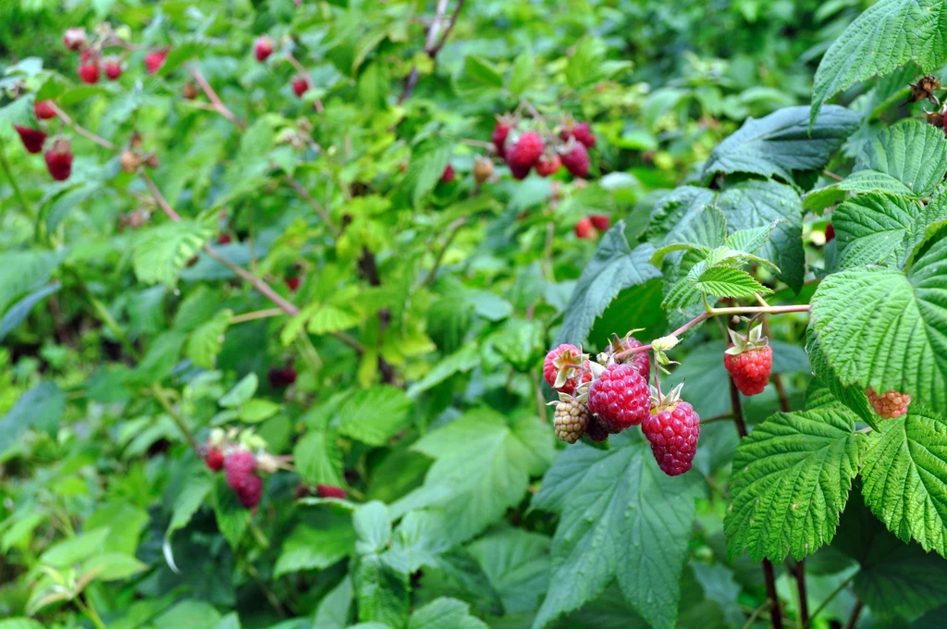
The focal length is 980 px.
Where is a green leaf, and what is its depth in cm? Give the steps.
Position in the image: (783, 143)
Endpoints: (704, 164), (859, 122)
Apparent span = sqrt((859 - 704)^2 + (164 - 122)^2) = 161 px
Physical span ≈ 6.2 cm
Distance = focal length * physical span / apparent span = 980 * 6.2 / 161 = 37.7 cm
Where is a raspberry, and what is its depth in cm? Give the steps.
Position in the image: (673, 437)
Endpoints: (671, 475), (676, 402)
Apparent span = sqrt((676 - 671)^2 + (475 - 402)^2) = 73 px
Physical span ≈ 2.2 cm
Distance = focal length * physical span / apparent span = 980 * 2.2 / 73 = 29.5 cm
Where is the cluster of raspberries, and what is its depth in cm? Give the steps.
Position in the image: (621, 402)
Endpoints: (545, 361), (696, 444)
Apparent span = sqrt((696 - 545)^2 + (444 - 361)^2) = 172 px
Physical span ≈ 5.3 cm
Distance = focal length * physical span / apparent span = 980 * 5.3 / 172 = 30.2 cm
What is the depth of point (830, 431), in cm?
31.9
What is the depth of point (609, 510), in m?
0.384
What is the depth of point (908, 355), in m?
0.257
